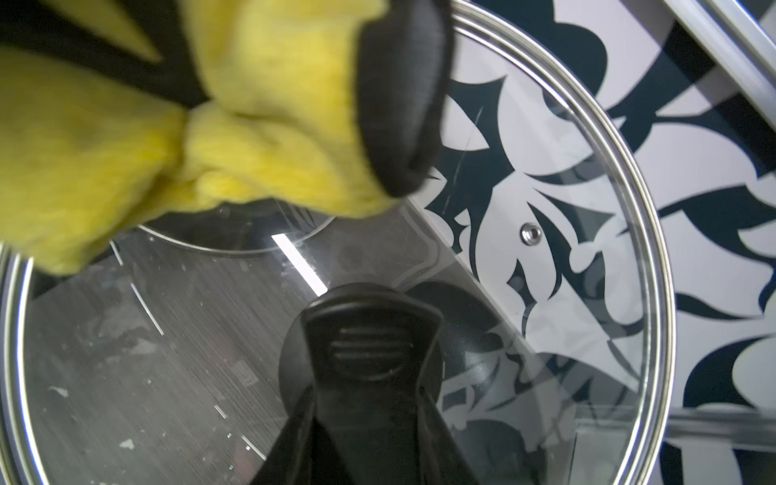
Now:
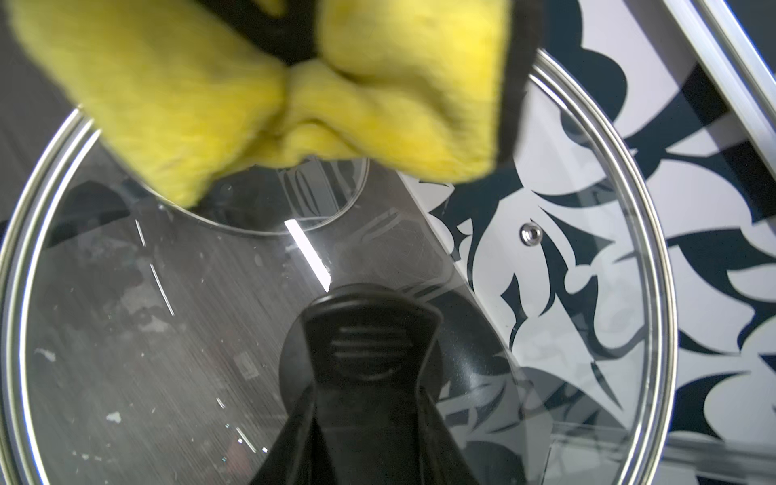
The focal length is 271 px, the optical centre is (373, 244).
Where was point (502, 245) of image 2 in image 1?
[501, 231]
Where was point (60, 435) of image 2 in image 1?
[77, 465]
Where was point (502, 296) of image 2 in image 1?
[508, 283]
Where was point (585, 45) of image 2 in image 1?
[558, 18]
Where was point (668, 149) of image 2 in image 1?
[658, 112]
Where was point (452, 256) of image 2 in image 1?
[453, 248]
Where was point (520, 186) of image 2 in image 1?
[511, 169]
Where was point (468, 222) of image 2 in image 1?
[465, 213]
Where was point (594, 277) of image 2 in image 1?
[599, 253]
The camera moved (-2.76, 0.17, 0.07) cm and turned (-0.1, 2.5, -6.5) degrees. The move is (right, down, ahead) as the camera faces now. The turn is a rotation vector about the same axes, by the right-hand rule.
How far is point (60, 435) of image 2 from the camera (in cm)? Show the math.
In image 1: (77, 465)
Lens distortion: small, but non-square pixels can throw off triangulation
Depth by eye ~ 22.0 cm
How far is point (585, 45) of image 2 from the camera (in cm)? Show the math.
In image 1: (558, 18)
Lens distortion: small, but non-square pixels can throw off triangulation
Depth by eye ~ 34.8 cm
